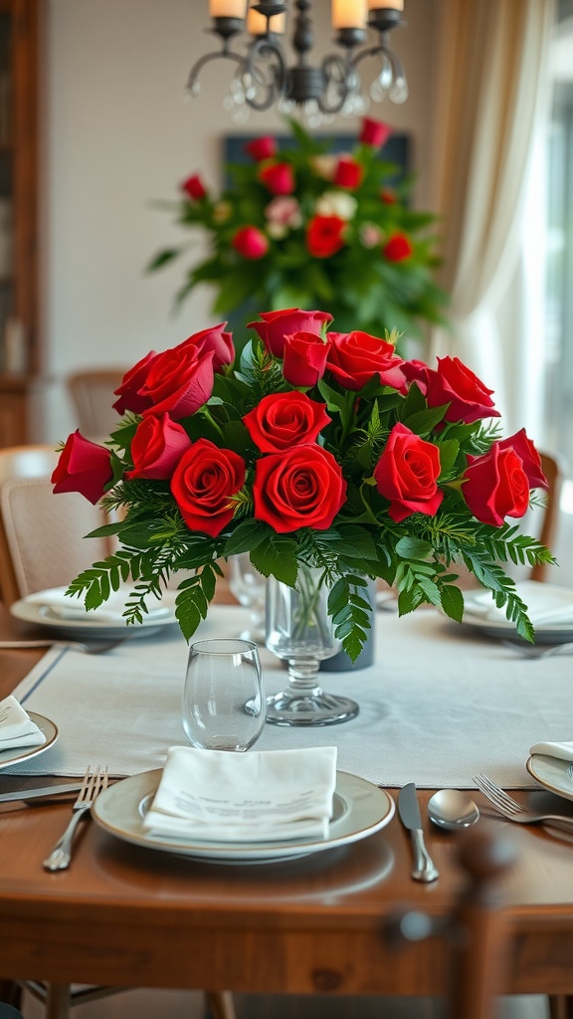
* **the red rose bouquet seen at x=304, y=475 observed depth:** 5.5 ft
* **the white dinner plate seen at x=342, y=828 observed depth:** 4.9 ft
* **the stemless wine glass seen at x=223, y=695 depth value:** 5.4 ft
